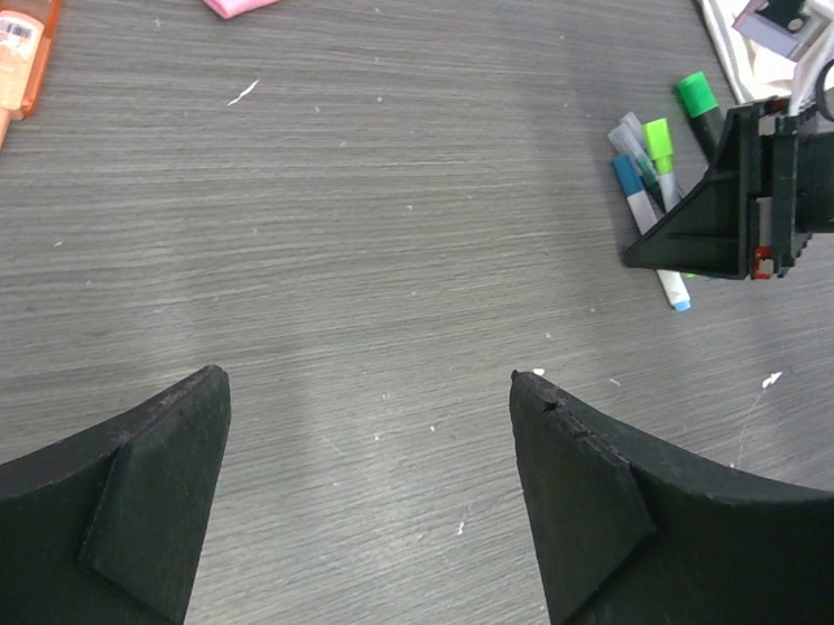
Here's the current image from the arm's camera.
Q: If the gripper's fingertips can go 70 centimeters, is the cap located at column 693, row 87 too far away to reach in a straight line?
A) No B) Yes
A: A) No
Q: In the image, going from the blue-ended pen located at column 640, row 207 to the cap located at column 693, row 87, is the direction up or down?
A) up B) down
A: A) up
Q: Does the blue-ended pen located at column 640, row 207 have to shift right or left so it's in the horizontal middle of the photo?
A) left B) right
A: A) left
